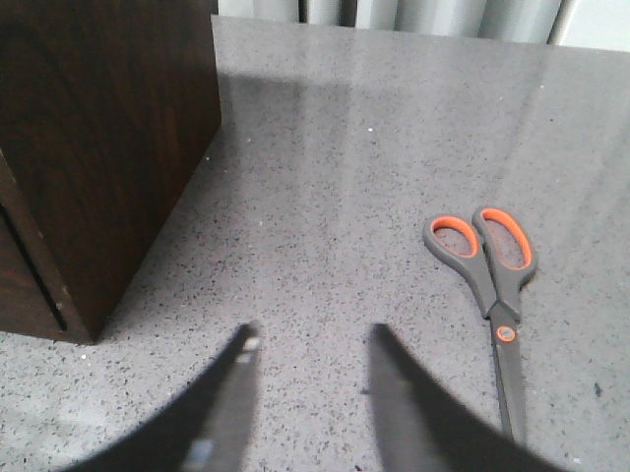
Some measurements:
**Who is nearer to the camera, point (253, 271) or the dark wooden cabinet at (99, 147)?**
dark wooden cabinet at (99, 147)

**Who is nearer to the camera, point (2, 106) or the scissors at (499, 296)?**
point (2, 106)

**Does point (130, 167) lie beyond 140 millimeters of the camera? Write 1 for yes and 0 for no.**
1

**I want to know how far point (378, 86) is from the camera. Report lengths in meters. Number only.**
0.538

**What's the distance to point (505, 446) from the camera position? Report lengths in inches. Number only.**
2.7

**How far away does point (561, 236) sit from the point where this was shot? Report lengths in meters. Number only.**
0.376

